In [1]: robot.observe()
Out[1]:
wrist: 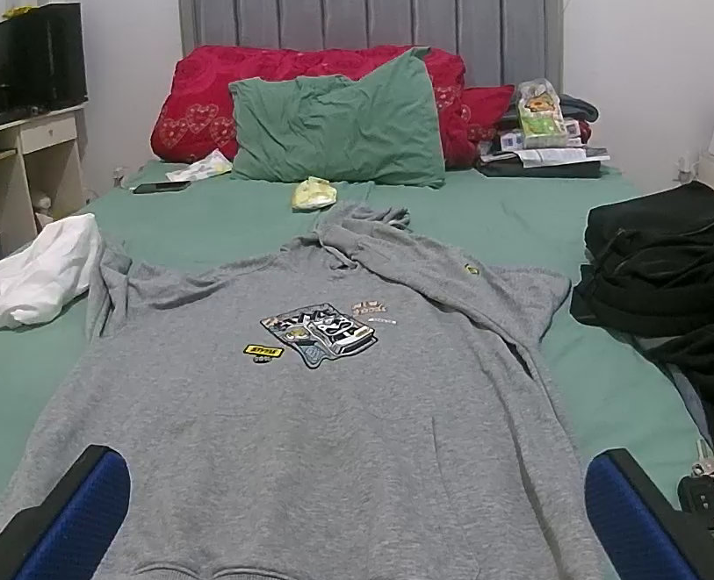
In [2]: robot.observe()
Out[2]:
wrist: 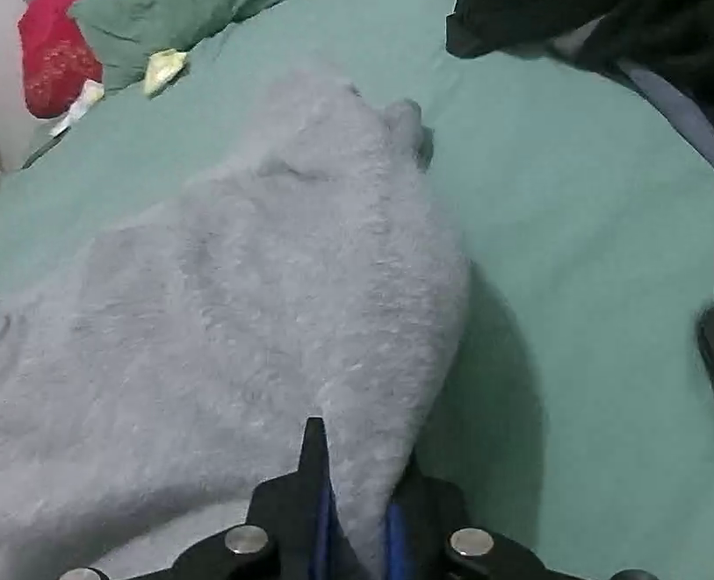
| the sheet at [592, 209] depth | 24 centimeters. |
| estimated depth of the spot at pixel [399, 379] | 12 centimeters. |
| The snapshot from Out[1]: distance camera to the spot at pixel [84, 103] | 193 centimeters. |
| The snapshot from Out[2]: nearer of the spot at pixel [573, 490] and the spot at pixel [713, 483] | The spot at pixel [713, 483]. |
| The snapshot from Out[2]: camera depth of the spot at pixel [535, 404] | 19 centimeters. |
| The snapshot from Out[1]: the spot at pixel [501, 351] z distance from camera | 60 centimeters. |
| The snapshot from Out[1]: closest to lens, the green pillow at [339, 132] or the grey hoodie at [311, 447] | The grey hoodie. |
